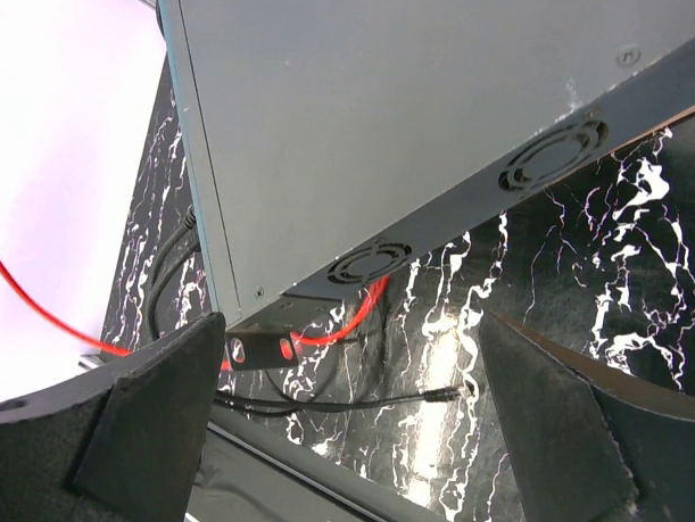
Q1. ok so the spot at pixel x=106, y=512 and the spot at pixel x=516, y=216, which one is further away from the camera in this shot
A1. the spot at pixel x=516, y=216

Q2. The spot at pixel x=142, y=27 from the spot at pixel x=106, y=512, distance? [meters]
A2. 1.024 m

Q3. Give the depth of the spot at pixel x=628, y=183 relative to the camera. [meters]
A3. 0.390 m

Q4. Compare the depth of the spot at pixel x=49, y=142 and the spot at pixel x=691, y=159. Which is farther?
A4. the spot at pixel x=49, y=142

Q5. The spot at pixel x=142, y=27 farther than the spot at pixel x=530, y=175 by? [meters]
A5. 0.736 m

Q6. I'm wondering how far the spot at pixel x=530, y=175 is from the spot at pixel x=516, y=216. [meters]
A6. 0.308 m

